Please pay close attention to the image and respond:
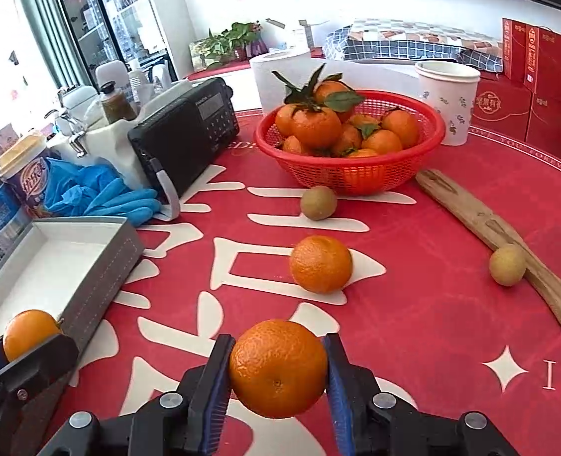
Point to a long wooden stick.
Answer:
(544, 282)

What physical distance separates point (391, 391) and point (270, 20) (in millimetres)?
1870

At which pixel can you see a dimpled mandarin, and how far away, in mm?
[278, 367], 90 mm

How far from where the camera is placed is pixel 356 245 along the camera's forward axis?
8.40 inches

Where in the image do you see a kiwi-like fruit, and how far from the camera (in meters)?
(318, 202), 0.228 meters

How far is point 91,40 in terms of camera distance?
1.760m

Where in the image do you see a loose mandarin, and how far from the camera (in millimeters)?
(320, 263), 166 millimeters

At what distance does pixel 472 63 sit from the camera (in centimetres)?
104.6

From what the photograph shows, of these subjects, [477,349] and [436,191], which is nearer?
[477,349]

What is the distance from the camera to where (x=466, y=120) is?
0.273m

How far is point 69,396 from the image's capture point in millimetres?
157

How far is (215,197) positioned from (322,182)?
0.380ft

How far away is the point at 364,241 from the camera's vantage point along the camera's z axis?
0.704ft

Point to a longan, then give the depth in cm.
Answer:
(507, 264), 14.8 cm

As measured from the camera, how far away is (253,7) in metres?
1.520

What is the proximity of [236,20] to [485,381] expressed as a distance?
2.088m

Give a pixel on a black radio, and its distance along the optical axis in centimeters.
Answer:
(186,132), 30.6 centimeters

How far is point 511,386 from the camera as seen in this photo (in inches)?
4.43

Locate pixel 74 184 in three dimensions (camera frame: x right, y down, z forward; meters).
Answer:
(-0.260, -0.063, 0.326)

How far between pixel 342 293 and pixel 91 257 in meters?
0.241

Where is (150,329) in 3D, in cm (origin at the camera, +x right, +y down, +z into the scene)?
(-9.1, 6.9, 19.2)

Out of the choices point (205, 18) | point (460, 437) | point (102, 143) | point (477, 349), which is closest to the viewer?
point (460, 437)

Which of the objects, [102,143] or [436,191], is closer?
[436,191]
